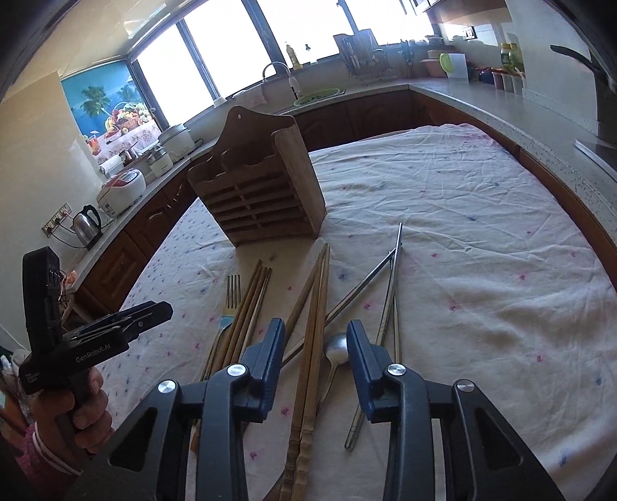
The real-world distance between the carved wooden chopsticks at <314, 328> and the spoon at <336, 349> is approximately 2.8 centimeters.
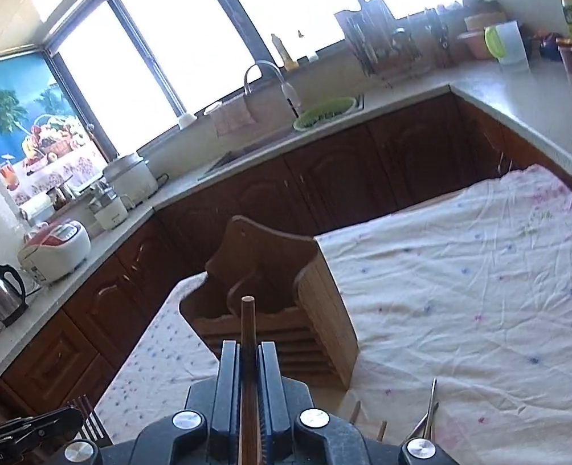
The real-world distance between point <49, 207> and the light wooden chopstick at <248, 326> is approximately 203.5 centimeters.
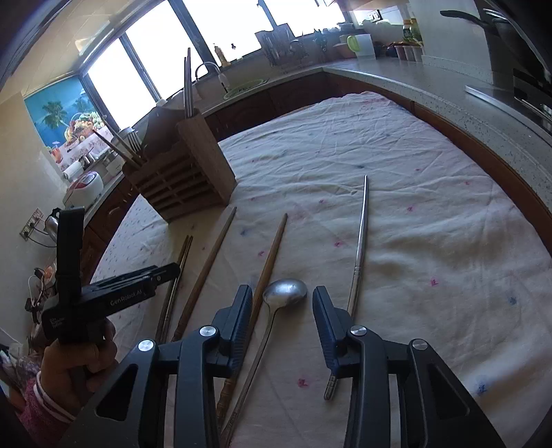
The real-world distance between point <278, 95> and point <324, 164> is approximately 109.2 centimeters.
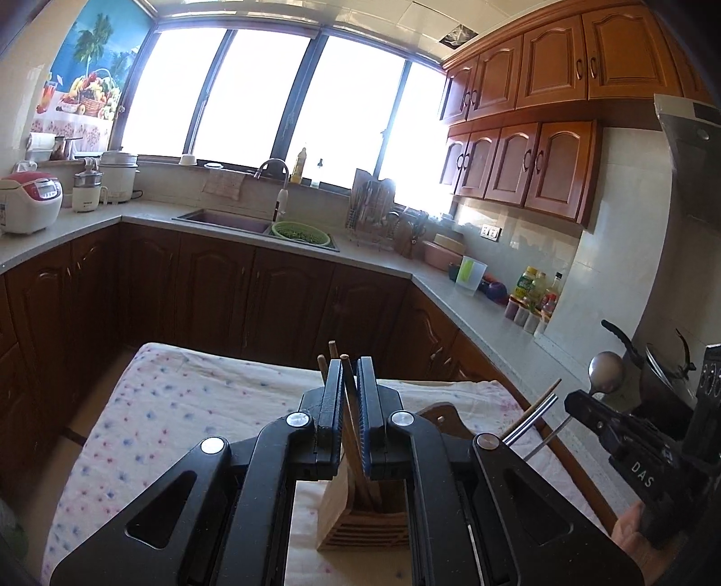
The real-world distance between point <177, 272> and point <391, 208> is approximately 118.8 centimeters.
